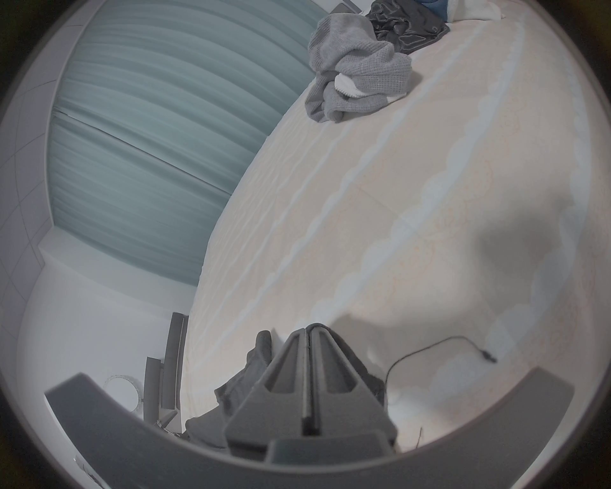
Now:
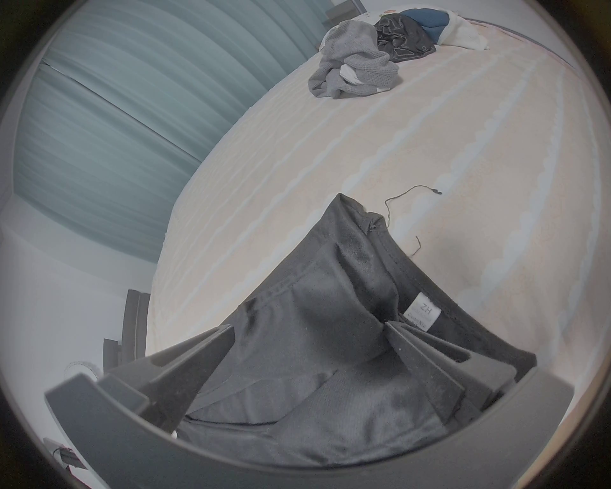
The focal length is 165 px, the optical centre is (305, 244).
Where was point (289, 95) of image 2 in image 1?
[296, 121]
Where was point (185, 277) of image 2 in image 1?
[206, 329]
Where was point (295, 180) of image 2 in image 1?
[285, 260]
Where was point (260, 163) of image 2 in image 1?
[261, 219]
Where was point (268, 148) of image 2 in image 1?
[269, 197]
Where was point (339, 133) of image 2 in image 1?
[338, 184]
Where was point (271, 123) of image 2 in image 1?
[277, 160]
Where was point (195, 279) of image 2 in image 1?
[211, 338]
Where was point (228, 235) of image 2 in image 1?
[233, 306]
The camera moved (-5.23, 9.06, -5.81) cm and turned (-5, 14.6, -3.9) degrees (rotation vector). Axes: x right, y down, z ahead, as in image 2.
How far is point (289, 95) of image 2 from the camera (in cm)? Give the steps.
Same point in image 1: (296, 121)
Lens distortion: too large to triangulate
Estimated depth ≈ 44.9 cm
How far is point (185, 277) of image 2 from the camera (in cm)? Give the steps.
Same point in image 1: (206, 329)
Lens distortion: too large to triangulate
Estimated depth ≈ 36.3 cm
